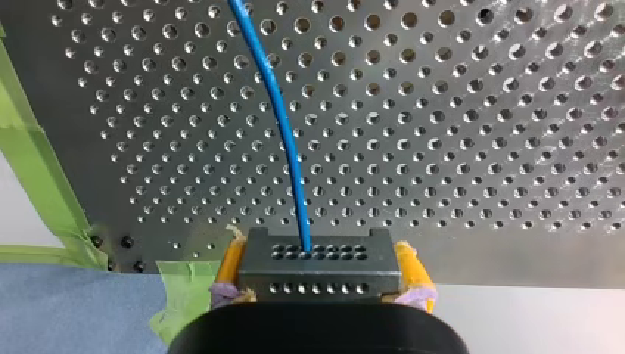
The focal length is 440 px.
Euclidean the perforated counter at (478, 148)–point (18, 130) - 326 mm
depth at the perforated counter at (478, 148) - 292 mm
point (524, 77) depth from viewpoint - 260 mm
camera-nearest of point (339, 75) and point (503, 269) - Point (339, 75)
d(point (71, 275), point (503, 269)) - 438 mm
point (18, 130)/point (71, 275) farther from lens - Point (71, 275)
